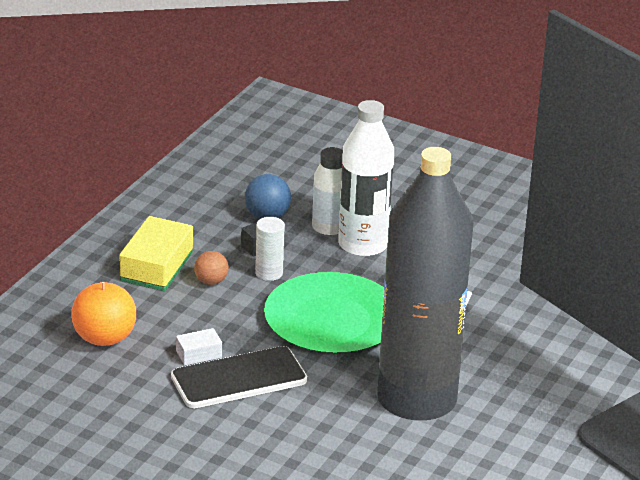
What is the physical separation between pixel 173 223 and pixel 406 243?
43.6 centimetres

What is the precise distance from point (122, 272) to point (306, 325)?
0.754 feet

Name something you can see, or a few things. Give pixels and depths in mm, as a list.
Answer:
- block (199, 346): 2436 mm

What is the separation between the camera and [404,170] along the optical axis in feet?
9.18

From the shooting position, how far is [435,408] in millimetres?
2372

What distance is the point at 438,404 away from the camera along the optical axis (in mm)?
2371

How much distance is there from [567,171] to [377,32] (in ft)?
8.87

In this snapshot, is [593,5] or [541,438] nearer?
[541,438]

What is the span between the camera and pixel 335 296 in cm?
255.5

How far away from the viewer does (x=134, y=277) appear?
256.0 cm

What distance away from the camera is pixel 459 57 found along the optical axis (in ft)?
16.18

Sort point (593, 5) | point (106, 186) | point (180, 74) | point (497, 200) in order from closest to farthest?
1. point (497, 200)
2. point (106, 186)
3. point (180, 74)
4. point (593, 5)

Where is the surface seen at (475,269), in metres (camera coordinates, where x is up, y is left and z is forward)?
(-0.035, -0.185, 2.619)

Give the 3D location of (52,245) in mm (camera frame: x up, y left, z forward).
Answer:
(-11, 518, 4254)

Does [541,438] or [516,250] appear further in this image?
[516,250]

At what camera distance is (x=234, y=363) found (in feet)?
7.99

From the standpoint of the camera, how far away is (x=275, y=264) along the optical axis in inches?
101.24

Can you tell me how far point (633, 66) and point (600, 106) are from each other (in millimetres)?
74
